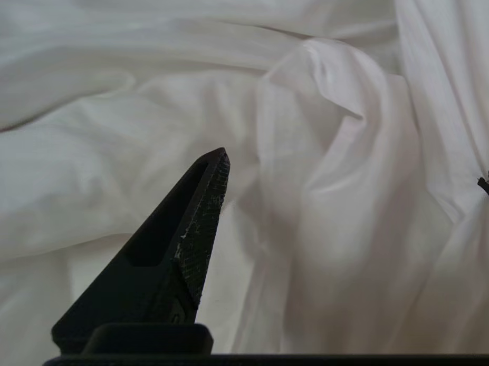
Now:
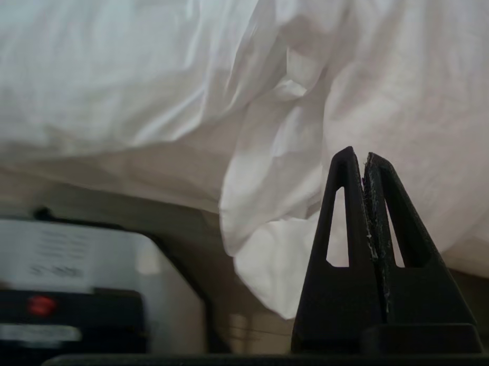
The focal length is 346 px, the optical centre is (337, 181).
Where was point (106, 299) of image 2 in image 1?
out of view
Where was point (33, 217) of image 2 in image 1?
out of view
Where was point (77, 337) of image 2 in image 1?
out of view
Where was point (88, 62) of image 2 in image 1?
out of view
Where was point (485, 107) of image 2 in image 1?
out of view
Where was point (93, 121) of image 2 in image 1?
out of view
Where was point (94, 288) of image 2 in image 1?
out of view
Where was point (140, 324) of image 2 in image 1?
out of view
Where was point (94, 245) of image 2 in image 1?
out of view
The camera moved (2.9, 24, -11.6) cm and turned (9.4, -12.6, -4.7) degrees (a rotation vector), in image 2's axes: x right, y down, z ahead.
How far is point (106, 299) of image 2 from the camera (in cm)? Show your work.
Match in image 1: out of view, so can't triangulate
Depth by eye ~ 57.3 cm
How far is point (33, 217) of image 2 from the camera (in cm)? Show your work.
Match in image 1: out of view, so can't triangulate
Depth by eye ~ 58.3 cm
